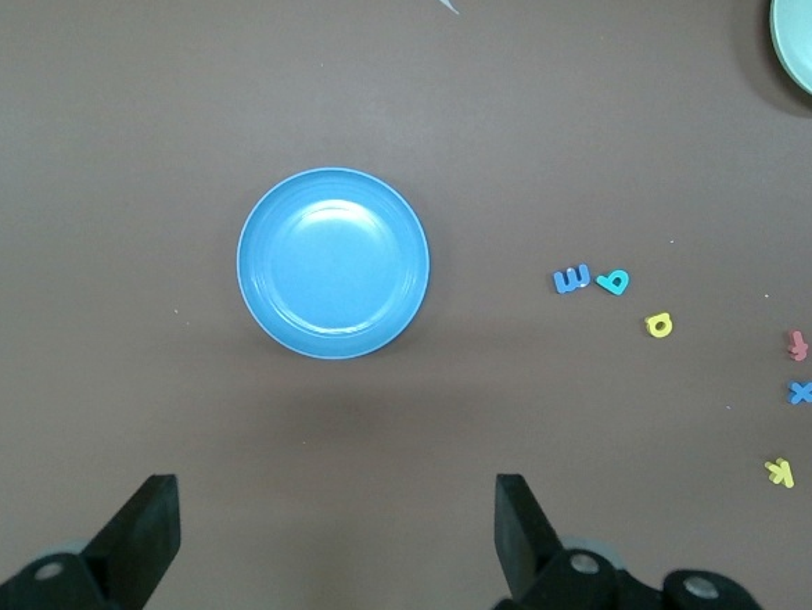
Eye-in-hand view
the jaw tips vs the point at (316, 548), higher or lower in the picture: higher
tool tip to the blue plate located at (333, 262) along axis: 40.7 cm
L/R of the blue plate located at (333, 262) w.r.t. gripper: left
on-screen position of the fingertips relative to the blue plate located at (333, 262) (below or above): below
